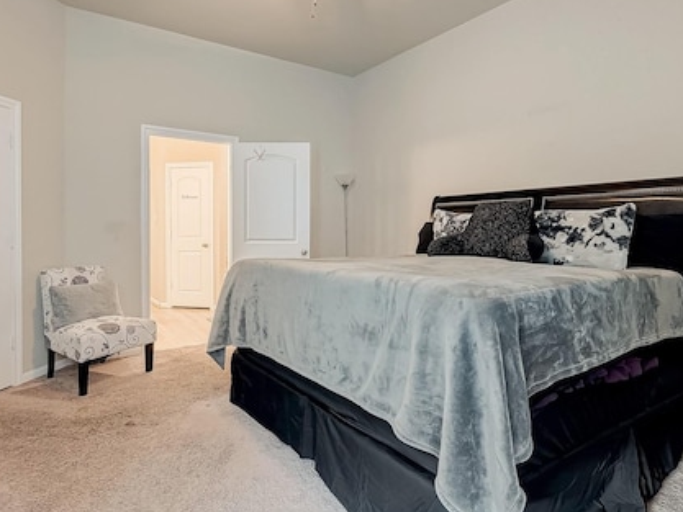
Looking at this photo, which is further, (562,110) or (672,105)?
(562,110)

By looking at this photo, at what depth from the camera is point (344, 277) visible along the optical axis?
195 centimetres

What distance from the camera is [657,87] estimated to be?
110 inches

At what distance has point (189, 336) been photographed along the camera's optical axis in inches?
188

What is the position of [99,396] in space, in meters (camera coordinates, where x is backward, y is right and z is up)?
(-2.98, -1.70, -0.98)

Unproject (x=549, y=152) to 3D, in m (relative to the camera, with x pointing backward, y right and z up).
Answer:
(-3.38, 1.60, 0.80)

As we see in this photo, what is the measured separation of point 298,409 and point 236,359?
779mm

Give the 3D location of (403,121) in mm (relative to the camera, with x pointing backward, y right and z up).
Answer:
(-4676, 669, 1469)

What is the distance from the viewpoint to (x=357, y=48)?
4.48 metres

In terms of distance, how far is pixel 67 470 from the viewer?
2.09 m

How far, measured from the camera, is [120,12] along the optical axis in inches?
142

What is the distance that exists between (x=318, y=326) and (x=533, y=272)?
103cm

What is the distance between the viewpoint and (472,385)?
4.38 ft

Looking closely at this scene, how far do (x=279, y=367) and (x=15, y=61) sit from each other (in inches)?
119

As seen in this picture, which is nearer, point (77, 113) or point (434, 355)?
point (434, 355)

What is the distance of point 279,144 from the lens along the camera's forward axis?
4.59 meters

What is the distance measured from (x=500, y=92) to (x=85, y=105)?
3.60 meters

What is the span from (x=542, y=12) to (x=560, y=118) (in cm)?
85

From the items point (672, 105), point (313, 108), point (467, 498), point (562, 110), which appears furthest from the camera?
point (313, 108)

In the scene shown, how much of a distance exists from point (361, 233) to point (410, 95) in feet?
5.46

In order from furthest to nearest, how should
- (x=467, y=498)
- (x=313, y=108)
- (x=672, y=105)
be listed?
(x=313, y=108) → (x=672, y=105) → (x=467, y=498)

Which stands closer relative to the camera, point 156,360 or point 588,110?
point 588,110

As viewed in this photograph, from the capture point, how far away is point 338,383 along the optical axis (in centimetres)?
192
